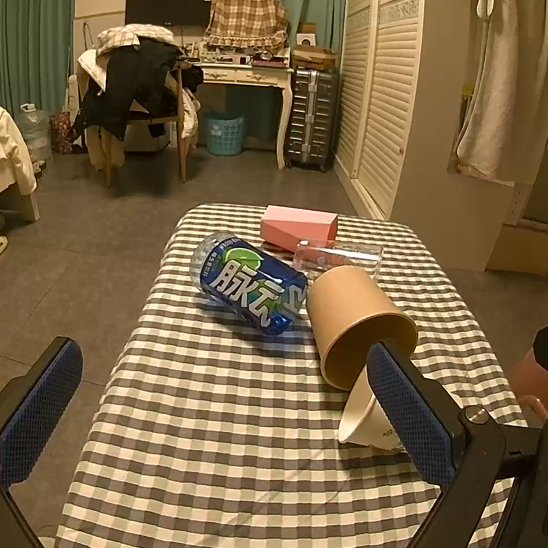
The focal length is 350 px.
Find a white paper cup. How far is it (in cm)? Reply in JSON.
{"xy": [364, 422], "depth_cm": 19.1}
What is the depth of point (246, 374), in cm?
28.4
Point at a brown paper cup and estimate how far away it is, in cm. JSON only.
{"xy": [351, 313], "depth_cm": 24.7}
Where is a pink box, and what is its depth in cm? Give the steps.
Pixel: (285, 226)
Edges: (261, 226), (336, 235)
Apparent size = √((336 - 261)² + (235 - 226)²) = 76 px
Actual size ≈ 9.9 cm
Distance from the camera = focal length · actual size / apparent size = 350 · 9.9 / 76 = 45.6 cm
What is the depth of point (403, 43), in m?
1.20
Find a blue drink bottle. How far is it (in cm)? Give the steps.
Pixel: (238, 274)
Edges: (231, 308), (263, 252)
Apparent size = √((263 - 231)² + (308 - 252)²) = 64 px
Actual size ≈ 6.2 cm
Distance from the camera = focal length · actual size / apparent size = 350 · 6.2 / 64 = 33.9 cm
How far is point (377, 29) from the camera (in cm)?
149.2
